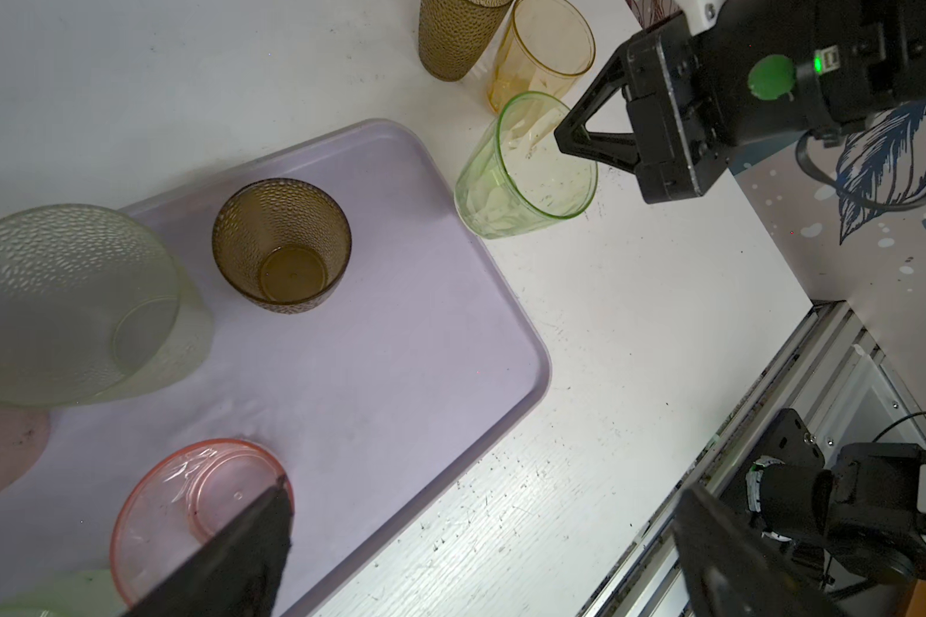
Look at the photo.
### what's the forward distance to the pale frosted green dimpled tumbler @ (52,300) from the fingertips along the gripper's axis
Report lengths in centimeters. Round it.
11

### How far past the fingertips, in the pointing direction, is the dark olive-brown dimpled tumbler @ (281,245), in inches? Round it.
9

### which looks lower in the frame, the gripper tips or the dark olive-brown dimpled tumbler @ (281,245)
the gripper tips

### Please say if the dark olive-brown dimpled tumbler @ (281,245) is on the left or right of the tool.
left

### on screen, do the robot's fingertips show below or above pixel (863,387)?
below

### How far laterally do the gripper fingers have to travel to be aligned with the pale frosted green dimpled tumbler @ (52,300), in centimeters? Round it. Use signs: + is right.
-21

